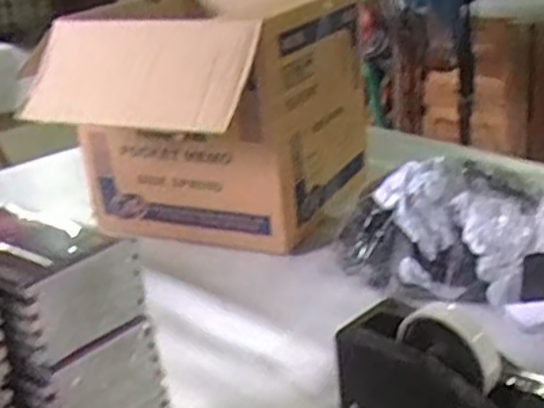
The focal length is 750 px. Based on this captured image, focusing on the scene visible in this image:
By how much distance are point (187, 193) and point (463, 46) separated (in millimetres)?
1410

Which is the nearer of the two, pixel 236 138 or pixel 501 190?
pixel 501 190

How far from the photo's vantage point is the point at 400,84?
8.607 ft

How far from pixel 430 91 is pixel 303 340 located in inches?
72.70

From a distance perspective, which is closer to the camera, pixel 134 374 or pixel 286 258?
pixel 134 374

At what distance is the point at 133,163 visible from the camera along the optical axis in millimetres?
961

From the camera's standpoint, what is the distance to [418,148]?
1.186 m

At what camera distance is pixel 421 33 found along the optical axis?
6.972ft

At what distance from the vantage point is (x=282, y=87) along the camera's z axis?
0.849m

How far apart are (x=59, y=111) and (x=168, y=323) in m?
0.271

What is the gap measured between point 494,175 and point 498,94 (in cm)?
164.7

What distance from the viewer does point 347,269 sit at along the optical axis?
30.78 inches

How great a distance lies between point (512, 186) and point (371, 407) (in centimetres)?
28.9

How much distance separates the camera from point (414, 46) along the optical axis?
2.233 m

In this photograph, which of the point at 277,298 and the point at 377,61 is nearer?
the point at 277,298

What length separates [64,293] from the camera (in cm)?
46.5

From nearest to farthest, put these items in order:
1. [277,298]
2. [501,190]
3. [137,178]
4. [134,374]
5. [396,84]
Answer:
[134,374], [501,190], [277,298], [137,178], [396,84]

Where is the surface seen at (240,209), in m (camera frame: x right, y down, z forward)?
(-0.038, 0.007, 0.919)

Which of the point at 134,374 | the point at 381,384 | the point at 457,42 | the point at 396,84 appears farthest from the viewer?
the point at 396,84

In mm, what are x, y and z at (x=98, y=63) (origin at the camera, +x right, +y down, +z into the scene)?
(-200, -162, 871)

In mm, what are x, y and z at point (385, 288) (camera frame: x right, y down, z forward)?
(119, 88, 786)

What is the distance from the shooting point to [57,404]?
46.8 centimetres

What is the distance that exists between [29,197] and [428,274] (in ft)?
2.064
